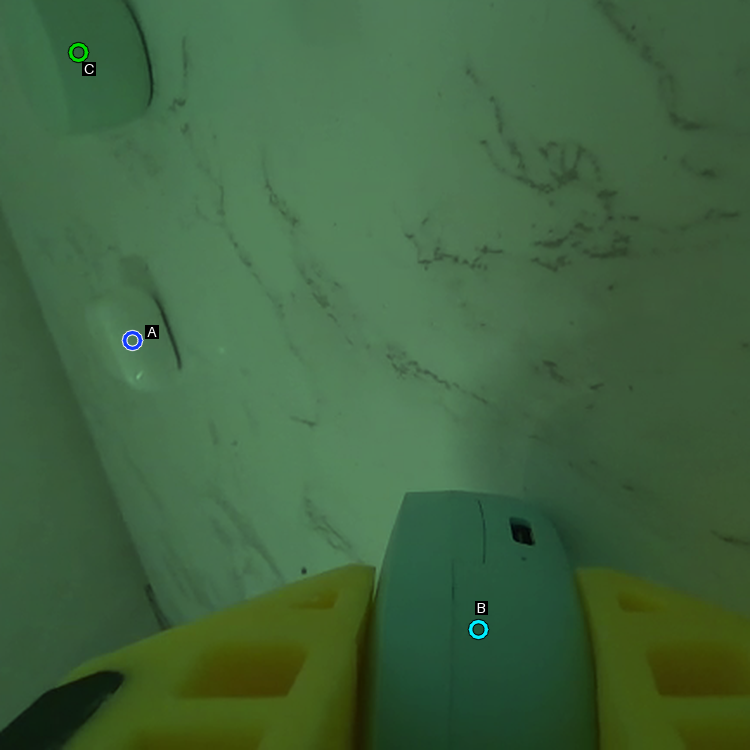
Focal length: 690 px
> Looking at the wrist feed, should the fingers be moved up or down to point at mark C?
up
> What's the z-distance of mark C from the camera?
about 174 mm
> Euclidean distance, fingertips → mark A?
about 220 mm
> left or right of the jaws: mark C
left
